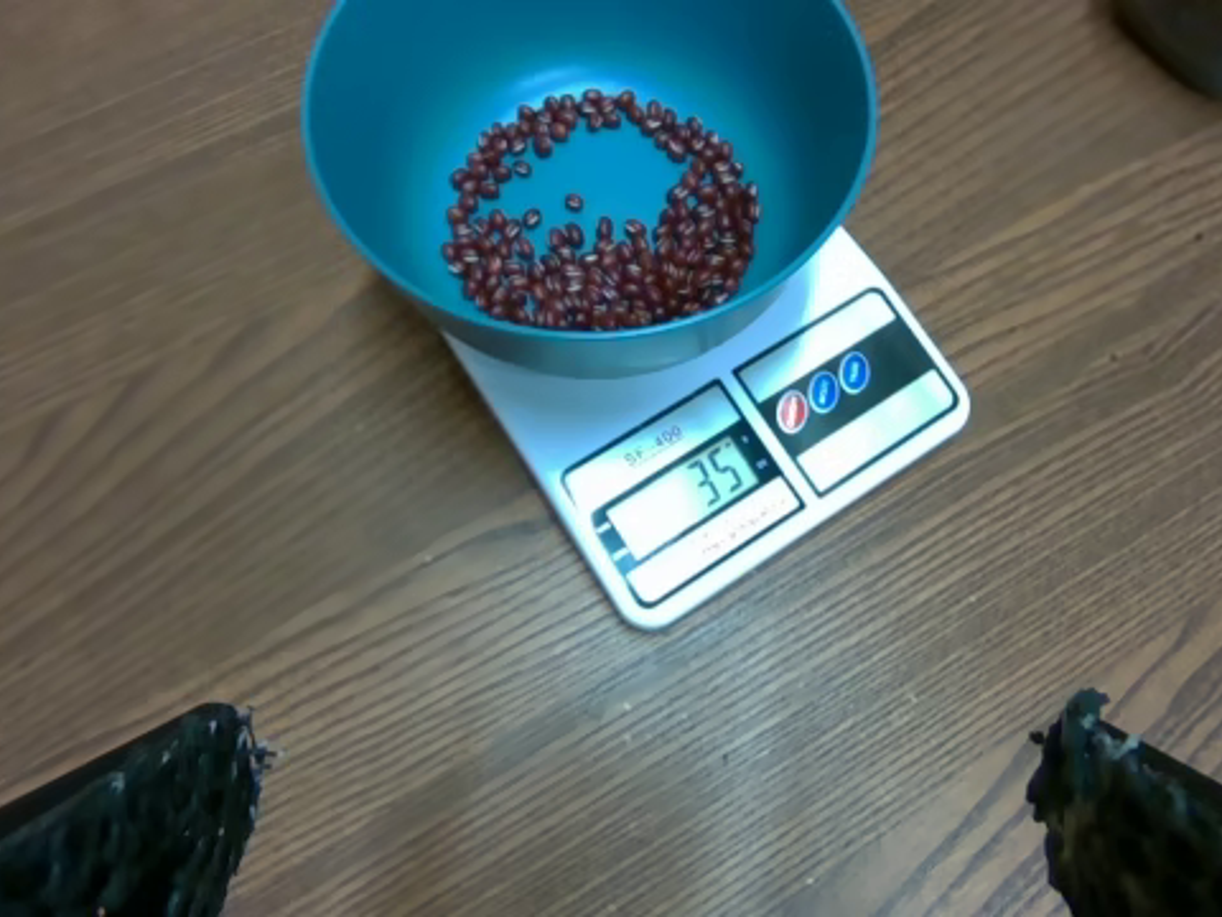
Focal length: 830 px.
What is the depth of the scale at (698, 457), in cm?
31.3
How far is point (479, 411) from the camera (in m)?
0.317
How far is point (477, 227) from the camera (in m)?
0.292
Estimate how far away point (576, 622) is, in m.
0.291
